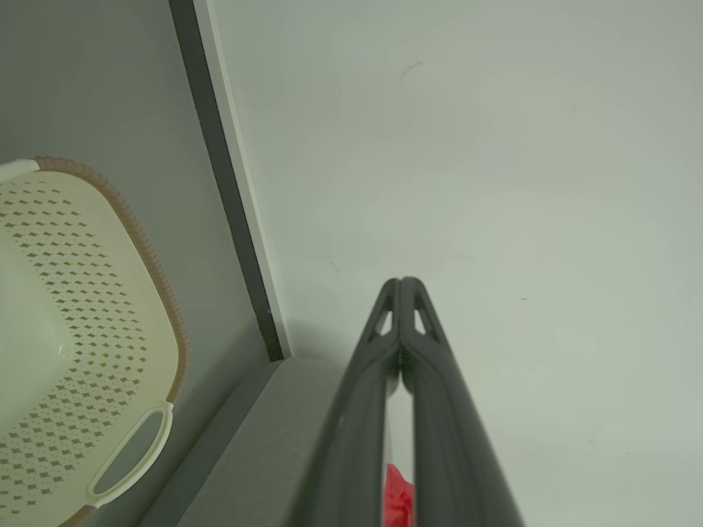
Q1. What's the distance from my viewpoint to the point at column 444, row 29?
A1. I'd say 16.7 inches.

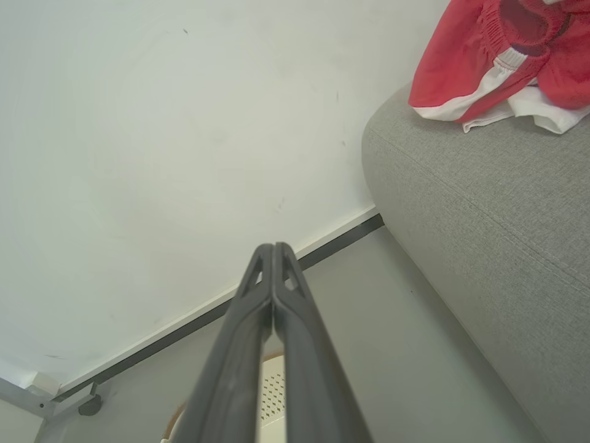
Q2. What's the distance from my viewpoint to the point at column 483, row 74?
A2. I'd say 11.8 inches.

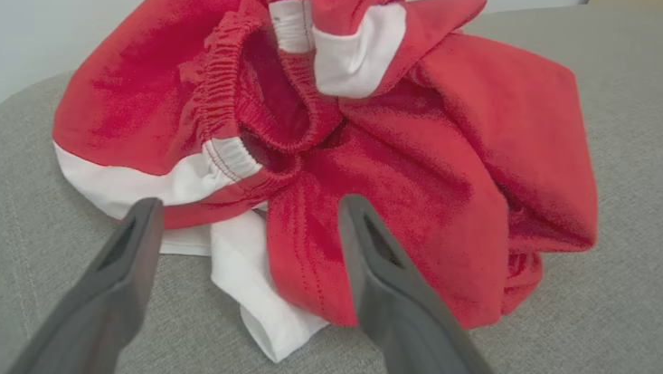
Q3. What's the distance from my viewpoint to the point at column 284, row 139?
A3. I'd say 6.8 inches.

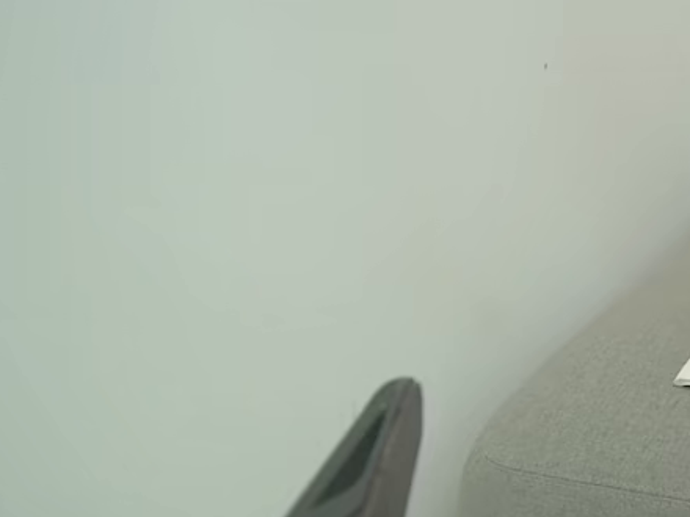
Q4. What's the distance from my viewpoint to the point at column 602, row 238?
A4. I'd say 34.2 inches.

